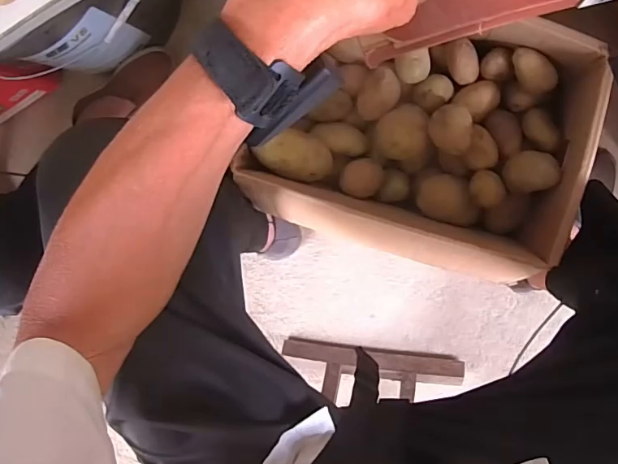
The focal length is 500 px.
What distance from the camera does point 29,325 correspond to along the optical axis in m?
0.256

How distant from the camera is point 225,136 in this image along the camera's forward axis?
24.7 cm

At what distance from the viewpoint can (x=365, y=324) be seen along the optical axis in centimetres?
82.4

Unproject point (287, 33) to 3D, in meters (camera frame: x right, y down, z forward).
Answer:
(-0.011, -0.094, 0.225)

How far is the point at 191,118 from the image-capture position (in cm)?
23.6

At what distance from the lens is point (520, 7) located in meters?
0.349

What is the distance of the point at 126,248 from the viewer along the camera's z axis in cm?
25.0

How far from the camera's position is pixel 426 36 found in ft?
1.186

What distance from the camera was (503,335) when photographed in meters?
0.785

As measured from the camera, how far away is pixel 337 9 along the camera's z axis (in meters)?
0.230

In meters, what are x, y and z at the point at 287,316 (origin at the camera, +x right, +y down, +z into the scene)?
(-0.038, 0.143, 0.840)

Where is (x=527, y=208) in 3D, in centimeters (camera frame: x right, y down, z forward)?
(29.9, -2.9, 64.0)
